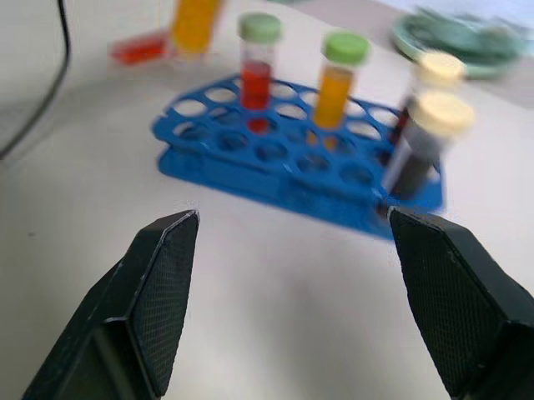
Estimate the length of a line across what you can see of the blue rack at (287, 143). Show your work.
Real span ≈ 23.7 cm
Opposite edges: (166, 108), (440, 188)
Span in pixels = √((440 − 166)² + (188 − 108)²) = 285 px
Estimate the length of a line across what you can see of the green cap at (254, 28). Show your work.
Real span ≈ 3.3 cm
Opposite edges: (239, 28), (281, 28)
Span in pixels = 281 − 239 = 42 px
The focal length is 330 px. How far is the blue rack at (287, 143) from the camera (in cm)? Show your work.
Depth = focal length × real span / span in pixels = 330 × 23.7 / 285 = 27.4 cm
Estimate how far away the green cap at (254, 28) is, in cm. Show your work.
Depth = focal length × real span / span in pixels = 330 × 3.3 / 42 = 25.9 cm
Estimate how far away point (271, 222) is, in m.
0.275
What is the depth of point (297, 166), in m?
0.263
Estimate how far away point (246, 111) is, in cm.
30.0
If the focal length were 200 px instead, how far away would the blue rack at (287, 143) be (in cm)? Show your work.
Depth = focal length × real span / span in pixels = 200 × 23.7 / 285 = 16.6 cm
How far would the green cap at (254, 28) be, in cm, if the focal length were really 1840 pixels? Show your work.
Depth = focal length × real span / span in pixels = 1840 × 3.3 / 42 = 144.6 cm
